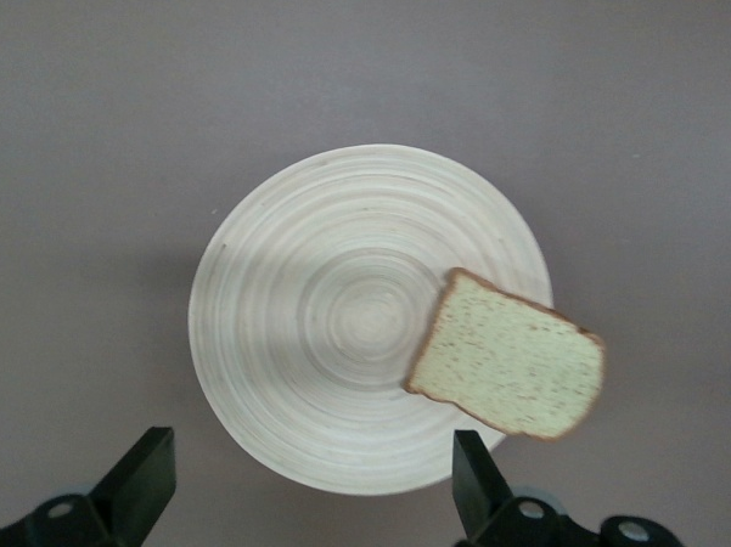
The bread slice at pixel (510, 372) right of the gripper? Answer yes or no. Yes.
Is the gripper going to be short of the bread slice at pixel (510, 372) even after moving 3.5 inches in the direction it points? Answer yes or no. Yes.
